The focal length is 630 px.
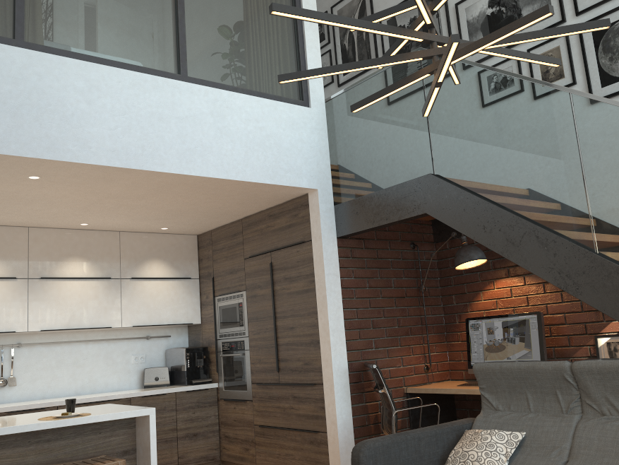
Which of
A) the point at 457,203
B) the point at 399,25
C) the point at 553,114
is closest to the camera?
the point at 553,114

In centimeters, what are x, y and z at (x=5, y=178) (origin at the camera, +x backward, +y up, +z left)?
(-412, 36, 203)

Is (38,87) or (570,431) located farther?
(38,87)

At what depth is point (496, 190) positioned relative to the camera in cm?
400

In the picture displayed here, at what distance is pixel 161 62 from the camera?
4476mm

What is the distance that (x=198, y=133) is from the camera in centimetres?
450

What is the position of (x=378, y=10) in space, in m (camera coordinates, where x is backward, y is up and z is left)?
(-6.62, 2.35, -0.73)

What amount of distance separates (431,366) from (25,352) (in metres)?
3.71

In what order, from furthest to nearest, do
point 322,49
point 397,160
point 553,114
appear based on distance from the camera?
point 322,49
point 397,160
point 553,114

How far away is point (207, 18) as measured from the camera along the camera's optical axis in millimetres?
4798

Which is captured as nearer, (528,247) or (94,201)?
(528,247)

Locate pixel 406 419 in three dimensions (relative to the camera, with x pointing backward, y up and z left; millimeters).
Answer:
(-5244, -1550, -802)

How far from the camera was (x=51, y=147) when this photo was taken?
3.83m

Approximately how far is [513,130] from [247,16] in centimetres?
238

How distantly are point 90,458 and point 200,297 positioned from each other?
9.59ft

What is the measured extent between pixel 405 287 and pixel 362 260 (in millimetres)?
543

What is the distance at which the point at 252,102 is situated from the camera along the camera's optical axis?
15.9 ft

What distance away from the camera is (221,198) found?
5180mm

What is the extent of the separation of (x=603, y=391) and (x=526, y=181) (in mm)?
1274

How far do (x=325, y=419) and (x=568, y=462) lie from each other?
2.12 meters

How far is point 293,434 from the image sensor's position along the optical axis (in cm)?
522

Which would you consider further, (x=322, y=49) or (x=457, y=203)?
(x=322, y=49)

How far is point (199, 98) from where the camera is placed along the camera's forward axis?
15.0 ft
